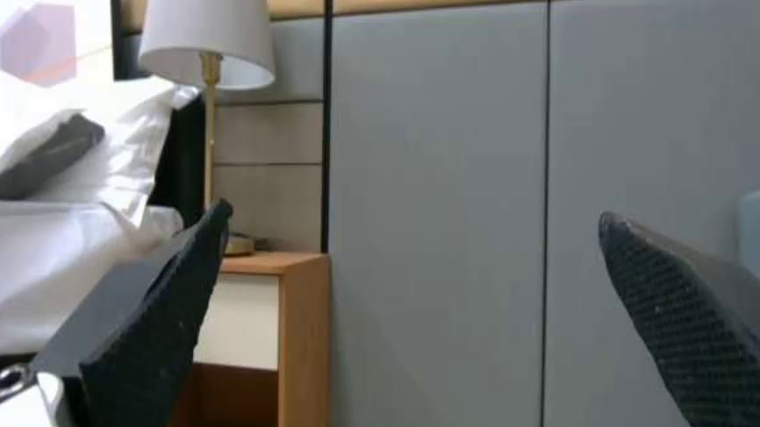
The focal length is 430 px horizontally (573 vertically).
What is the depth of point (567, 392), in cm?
102.6
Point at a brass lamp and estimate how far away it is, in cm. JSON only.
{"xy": [205, 28], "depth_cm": 88.8}
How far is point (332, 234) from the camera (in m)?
1.148
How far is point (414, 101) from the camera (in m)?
1.095
